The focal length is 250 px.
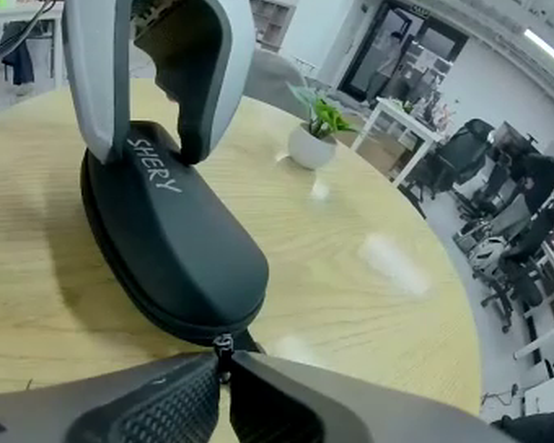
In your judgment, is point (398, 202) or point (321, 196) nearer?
point (321, 196)

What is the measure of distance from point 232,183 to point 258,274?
13.6cm

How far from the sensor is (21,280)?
0.278 ft

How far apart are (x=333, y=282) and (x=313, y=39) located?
14.842ft

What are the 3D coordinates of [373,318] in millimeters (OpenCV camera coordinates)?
(74, 71, 175)

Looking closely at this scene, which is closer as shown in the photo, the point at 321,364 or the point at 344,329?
the point at 321,364

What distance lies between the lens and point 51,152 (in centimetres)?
15.4

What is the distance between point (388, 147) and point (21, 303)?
258.5cm

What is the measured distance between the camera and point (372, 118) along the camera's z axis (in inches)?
82.30

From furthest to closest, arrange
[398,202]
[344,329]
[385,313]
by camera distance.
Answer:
[398,202]
[385,313]
[344,329]

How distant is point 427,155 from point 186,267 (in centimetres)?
257.6

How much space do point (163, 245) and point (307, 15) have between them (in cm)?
427.4

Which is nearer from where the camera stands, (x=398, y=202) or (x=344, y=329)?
(x=344, y=329)

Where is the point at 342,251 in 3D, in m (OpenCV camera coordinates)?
(0.058, 0.026, 0.216)

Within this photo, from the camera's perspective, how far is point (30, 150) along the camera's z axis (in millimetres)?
144

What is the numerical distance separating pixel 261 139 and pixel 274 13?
3.87m

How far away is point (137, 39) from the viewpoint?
0.14 m

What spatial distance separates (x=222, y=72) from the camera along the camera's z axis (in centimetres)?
11.6

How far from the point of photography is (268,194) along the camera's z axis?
9.14 inches

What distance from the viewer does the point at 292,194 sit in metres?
0.25

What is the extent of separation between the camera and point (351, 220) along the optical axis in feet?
0.86

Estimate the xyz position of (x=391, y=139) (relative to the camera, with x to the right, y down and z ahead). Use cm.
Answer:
(109.1, -76.5, 222.7)

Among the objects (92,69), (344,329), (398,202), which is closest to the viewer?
(92,69)
